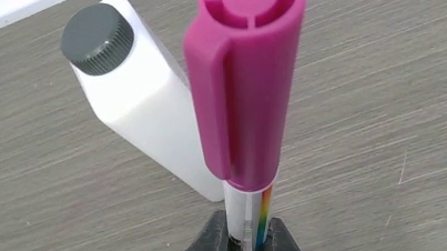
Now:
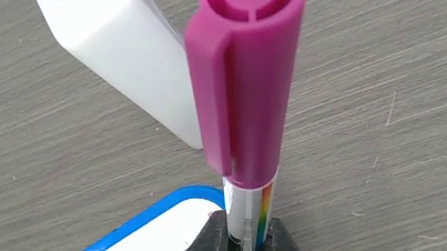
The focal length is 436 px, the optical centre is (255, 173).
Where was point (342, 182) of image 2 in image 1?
[356, 239]
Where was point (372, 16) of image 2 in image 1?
[383, 76]
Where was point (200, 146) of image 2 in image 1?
[217, 198]
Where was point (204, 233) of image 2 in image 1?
on the gripper
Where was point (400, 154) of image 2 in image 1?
[413, 213]
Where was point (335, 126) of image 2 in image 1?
[349, 182]
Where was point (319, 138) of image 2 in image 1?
[334, 194]
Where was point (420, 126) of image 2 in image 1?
[432, 185]
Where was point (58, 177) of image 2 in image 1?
[73, 224]
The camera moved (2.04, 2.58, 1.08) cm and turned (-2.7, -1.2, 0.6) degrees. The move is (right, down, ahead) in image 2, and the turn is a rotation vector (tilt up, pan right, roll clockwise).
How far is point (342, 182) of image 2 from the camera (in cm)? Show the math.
Match in image 1: (356, 239)
Lens distortion: small
With the camera's turn undone = (356, 239) rotated by (2.7, 1.2, -0.6) degrees = (366, 217)
Disparity in y = 217 − 182 = 35 px
Pixels from centre = 217 − 173 = 44 px
Depth = (focal length × move down − pixels from centre × move ahead) ÷ disparity = (436 × 2.58 − 44 × 1.08) ÷ 35 = (1124.88 − 47.52) ÷ 35 = 1077.36 ÷ 35 = 30.8 cm
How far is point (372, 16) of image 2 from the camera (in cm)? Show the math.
Match in image 1: (383, 76)
Lens distortion: small
With the camera's turn undone = (383, 76) rotated by (2.7, 1.2, -0.6) degrees = (393, 52)
Disparity in y = 52 − 16 = 36 px
Pixels from centre = 52 − 173 = -121 px
Depth = (focal length × move down − pixels from centre × move ahead) ÷ disparity = (436 × 2.58 − (-121) × 1.08) ÷ 36 = (1124.88 − (-130.68)) ÷ 36 = 1255.56 ÷ 36 = 34.9 cm
